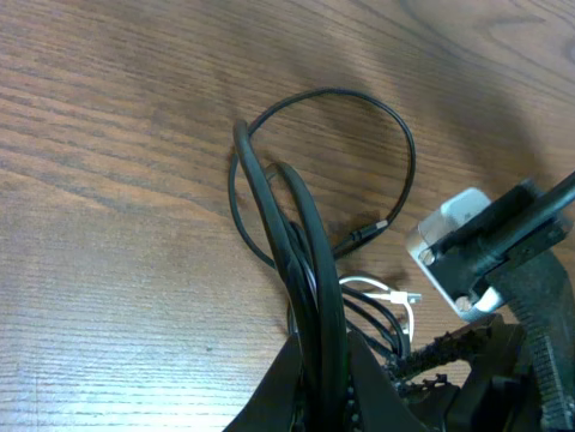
Is pixel (203, 155) less than 70 centimeters out from the lens? Return a boolean. -> True
What distance separates pixel (70, 292) from the camera? Answer in a sentence. -> The camera sees pixel (70, 292) at a depth of 27.4 centimeters.
Looking at this photo, what's the depth of pixel (234, 256)? Answer in a sentence. -> The depth of pixel (234, 256) is 30.7 centimeters.
